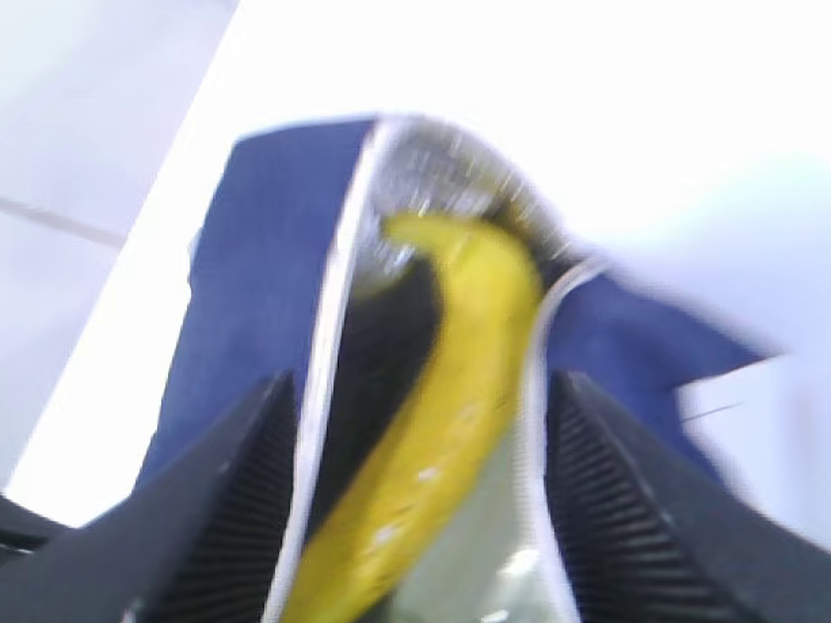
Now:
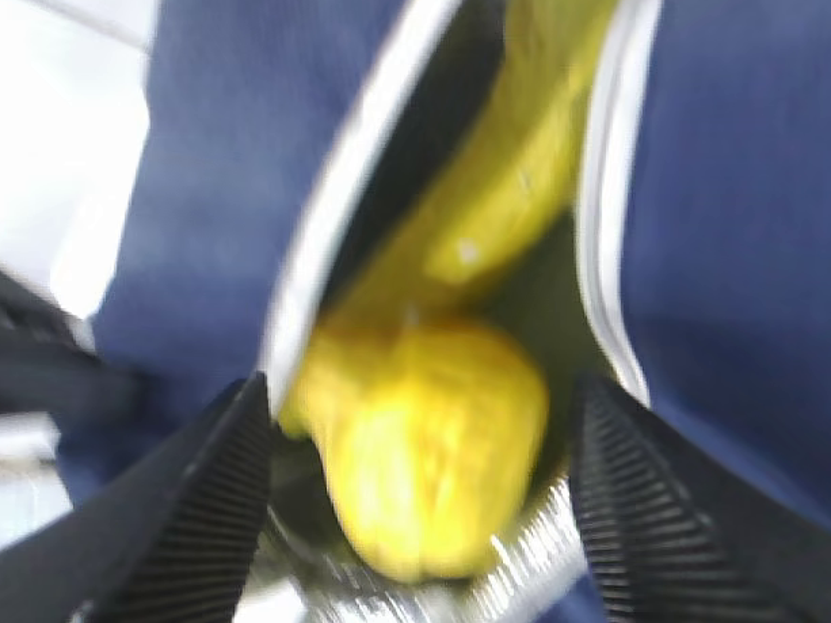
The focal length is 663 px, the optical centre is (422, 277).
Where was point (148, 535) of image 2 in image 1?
on the gripper
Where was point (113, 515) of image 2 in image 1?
on the gripper
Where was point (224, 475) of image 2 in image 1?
on the gripper
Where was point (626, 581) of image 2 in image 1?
on the gripper
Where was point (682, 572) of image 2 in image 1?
on the gripper
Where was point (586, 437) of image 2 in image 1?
on the gripper
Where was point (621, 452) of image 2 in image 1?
on the gripper
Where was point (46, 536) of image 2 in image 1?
on the gripper
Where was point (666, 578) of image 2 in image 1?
on the gripper
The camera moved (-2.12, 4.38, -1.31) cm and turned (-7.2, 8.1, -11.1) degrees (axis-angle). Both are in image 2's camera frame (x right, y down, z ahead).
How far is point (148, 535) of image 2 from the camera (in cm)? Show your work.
Same point in image 1: it moves with the camera, so can't triangulate
Depth: about 7.1 cm
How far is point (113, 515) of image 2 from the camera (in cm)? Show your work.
Same point in image 1: it moves with the camera, so can't triangulate
Depth: about 7.5 cm
